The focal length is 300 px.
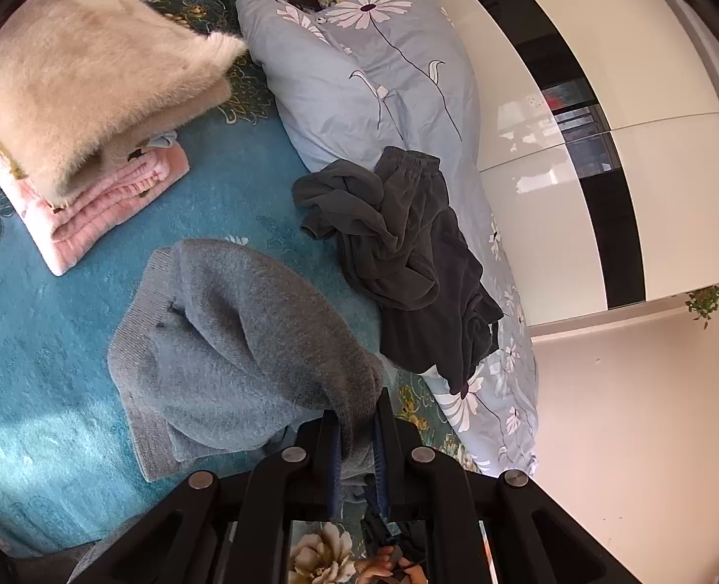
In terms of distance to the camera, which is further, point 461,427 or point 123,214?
point 461,427

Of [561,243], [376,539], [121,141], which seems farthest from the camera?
[561,243]

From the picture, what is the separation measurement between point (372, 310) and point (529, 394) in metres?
1.093

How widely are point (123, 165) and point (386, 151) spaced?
46.3cm

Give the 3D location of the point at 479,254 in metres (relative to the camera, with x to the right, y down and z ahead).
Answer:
(0.438, -0.143, 1.047)

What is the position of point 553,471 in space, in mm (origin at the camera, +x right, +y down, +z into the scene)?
(1580, 1403, 1757)

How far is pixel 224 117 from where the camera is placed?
1.338 feet

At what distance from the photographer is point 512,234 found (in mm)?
1574

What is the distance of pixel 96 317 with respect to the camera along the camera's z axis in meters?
0.230

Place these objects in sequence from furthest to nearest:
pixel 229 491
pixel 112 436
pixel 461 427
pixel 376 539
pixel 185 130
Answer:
pixel 461 427
pixel 185 130
pixel 376 539
pixel 112 436
pixel 229 491

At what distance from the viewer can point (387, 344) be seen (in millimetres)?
564

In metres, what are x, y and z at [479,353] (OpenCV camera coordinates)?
(0.280, 0.138, 0.658)

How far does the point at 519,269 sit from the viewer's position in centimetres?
165.3

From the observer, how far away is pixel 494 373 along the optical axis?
0.801m

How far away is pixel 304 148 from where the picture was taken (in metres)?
0.500

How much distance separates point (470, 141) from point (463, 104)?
16.7 cm

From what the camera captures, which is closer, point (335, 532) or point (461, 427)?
point (335, 532)

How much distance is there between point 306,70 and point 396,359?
56.9cm

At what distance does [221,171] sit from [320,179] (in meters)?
0.160

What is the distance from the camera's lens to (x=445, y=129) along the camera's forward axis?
748mm

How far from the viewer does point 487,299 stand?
2.722ft

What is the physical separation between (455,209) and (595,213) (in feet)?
10.627

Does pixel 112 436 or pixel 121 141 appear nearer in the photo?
pixel 121 141
